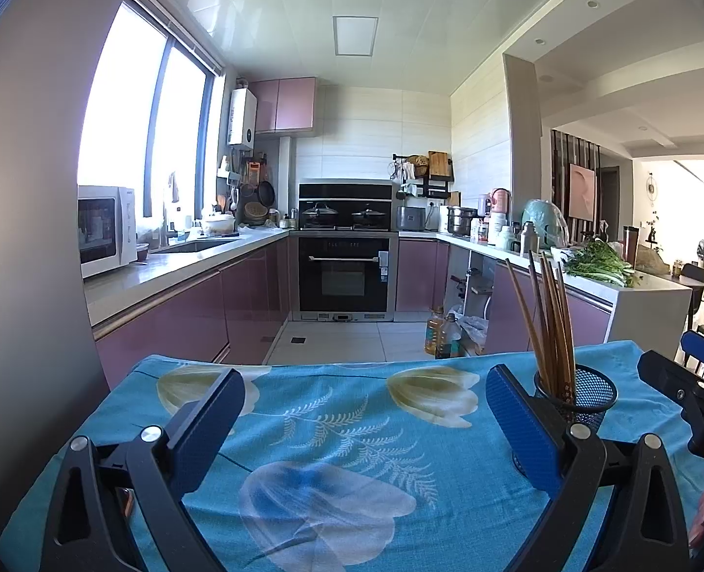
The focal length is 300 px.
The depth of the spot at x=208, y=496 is 19.3 cm.
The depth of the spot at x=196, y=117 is 185.1 cm.
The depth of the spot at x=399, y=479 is 23.4 cm.
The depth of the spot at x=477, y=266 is 174.0 cm.
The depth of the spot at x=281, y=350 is 201.9 cm.
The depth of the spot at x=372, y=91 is 256.9 cm.
